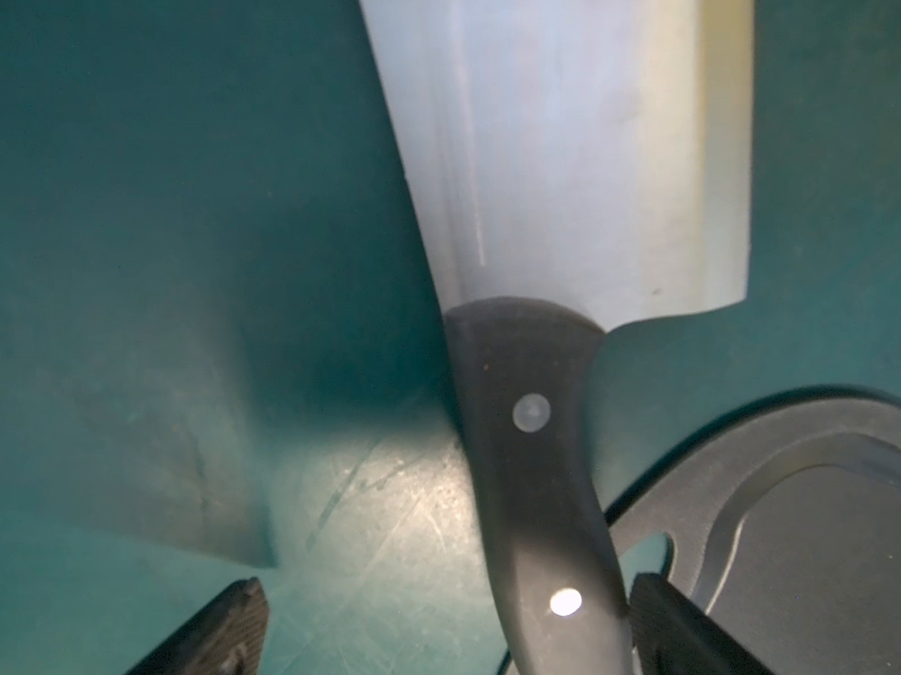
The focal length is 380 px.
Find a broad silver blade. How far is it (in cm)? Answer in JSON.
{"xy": [572, 106], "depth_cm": 7.3}
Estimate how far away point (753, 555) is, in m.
0.12
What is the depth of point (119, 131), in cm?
6.9
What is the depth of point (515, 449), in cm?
8.2
